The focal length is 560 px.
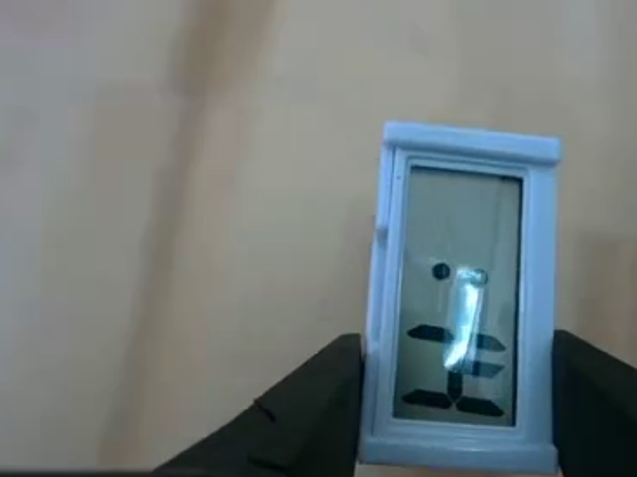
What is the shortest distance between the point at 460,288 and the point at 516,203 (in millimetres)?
19

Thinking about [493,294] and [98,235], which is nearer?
[493,294]

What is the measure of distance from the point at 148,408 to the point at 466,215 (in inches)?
3.19

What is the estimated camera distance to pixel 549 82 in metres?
0.148

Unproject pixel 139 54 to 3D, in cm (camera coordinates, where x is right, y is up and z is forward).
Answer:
(-4.4, 4.7, 15.2)

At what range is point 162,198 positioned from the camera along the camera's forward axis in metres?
0.142

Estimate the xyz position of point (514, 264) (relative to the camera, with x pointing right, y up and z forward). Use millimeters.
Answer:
(36, -5, 99)

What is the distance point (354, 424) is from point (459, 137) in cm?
5.3

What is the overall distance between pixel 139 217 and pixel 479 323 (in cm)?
8.5

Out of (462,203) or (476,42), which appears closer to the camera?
(462,203)

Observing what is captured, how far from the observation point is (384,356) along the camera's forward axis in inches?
3.80

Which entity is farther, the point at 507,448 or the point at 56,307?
the point at 56,307

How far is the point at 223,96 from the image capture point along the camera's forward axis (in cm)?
14.9

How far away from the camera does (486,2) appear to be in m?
0.155

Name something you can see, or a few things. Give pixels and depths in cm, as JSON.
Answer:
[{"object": "white block", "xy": [464, 299], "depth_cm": 9.9}]

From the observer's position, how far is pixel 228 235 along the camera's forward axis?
0.139 m

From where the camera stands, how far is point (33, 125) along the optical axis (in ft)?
0.484

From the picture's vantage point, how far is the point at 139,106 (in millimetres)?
148
